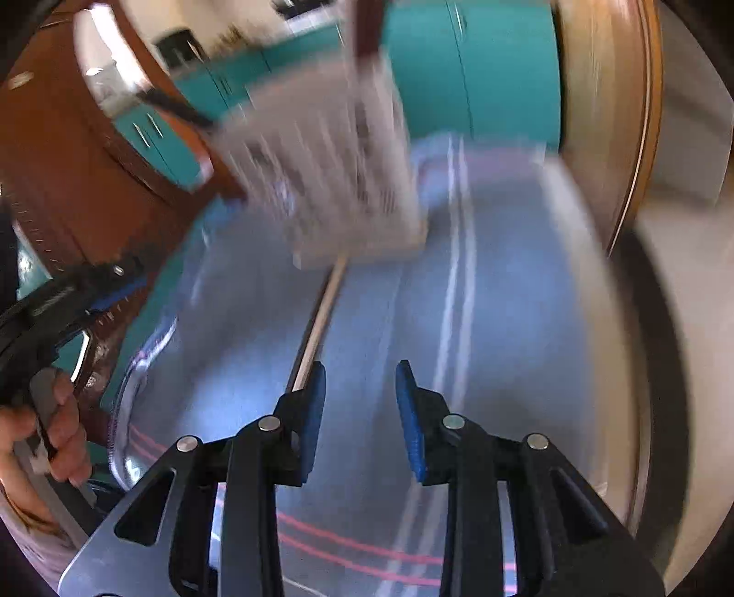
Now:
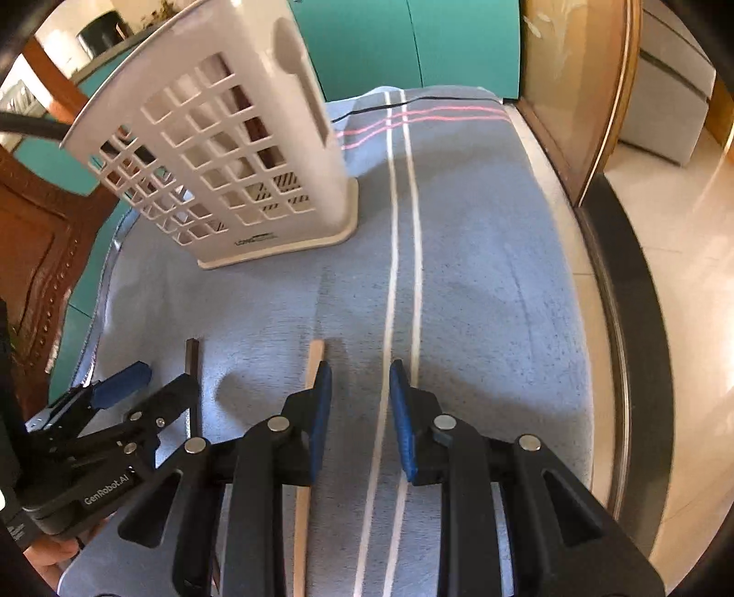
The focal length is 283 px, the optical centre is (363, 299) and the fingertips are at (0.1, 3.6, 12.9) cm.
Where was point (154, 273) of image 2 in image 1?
[248, 261]
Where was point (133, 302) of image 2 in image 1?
[223, 283]
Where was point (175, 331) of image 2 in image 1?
[263, 315]
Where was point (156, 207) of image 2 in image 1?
[274, 201]
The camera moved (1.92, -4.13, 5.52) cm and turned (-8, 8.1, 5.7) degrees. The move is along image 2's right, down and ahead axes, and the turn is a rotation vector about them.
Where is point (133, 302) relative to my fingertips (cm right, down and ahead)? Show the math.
In image 1: (223, 283)
Lens distortion: significant, but it mostly cancels in the depth
Corrected for the turn = (223, 283) rotated by (8, -8.1, -5.7) degrees = (163, 257)
Shift in y = 257 - 302 = -45 px
Pixels from centre = 257 - 299 = -42 px
Depth = (focal length * move down - pixels from centre * move ahead) / shift = (283 * (-4.13) - (-42) * 5.52) / (-45) = (-1168.79 - (-231.84)) / (-45) = -936.95 / (-45) = 20.8 cm
Right of the camera ~ -22.5 cm
Down from the camera ~ 0.3 cm
Offset = (right, down, depth) - fingertips = (-22.5, 0.3, 20.8) - (0.1, 3.6, 12.9) = (-22.6, -3.3, 7.9) cm
Would closing now pinch that exact spot? no
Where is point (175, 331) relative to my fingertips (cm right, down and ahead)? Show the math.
In image 1: (263, 315)
Lens distortion: too large to triangulate
Depth ~ 17.9 cm
Right of the camera ~ -14.3 cm
Down from the camera ~ 2.4 cm
Offset = (right, down, depth) - fingertips = (-14.3, 2.4, 17.9) - (0.1, 3.6, 12.9) = (-14.4, -1.2, 5.0) cm
Would closing now pinch that exact spot? no
